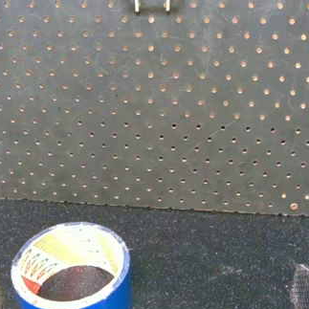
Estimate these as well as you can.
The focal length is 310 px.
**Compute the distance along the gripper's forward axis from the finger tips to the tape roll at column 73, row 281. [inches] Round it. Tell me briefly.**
About 4 inches along the axis.

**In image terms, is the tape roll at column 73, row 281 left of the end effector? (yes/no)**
Yes

